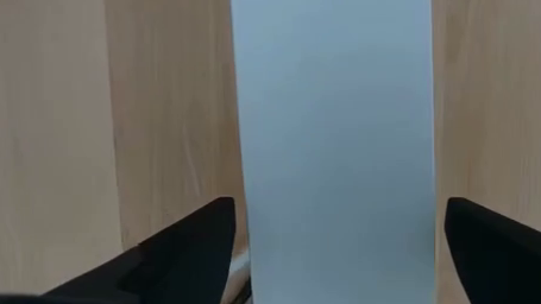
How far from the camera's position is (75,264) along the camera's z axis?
0.175m

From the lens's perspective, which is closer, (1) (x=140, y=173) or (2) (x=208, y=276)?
(2) (x=208, y=276)

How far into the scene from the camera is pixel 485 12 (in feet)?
0.449

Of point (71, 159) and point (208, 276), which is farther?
point (71, 159)

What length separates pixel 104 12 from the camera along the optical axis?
6.15 inches

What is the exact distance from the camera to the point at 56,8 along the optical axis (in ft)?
0.520

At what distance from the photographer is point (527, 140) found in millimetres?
142

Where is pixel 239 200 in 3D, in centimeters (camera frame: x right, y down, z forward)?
(-1.2, 2.0, 16.1)

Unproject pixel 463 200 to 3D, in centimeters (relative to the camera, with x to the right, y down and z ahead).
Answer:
(4.9, 1.2, 9.4)

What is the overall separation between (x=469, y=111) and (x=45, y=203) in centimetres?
17.9

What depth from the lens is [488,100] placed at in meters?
0.141

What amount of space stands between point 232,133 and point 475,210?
0.097 meters

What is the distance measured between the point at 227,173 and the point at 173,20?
0.064m

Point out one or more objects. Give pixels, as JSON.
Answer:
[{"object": "white cover", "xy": [329, 132]}]

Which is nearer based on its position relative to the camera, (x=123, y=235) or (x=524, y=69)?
(x=524, y=69)

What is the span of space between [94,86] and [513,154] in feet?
0.555

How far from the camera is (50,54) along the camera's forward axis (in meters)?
0.162

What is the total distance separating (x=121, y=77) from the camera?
159 mm
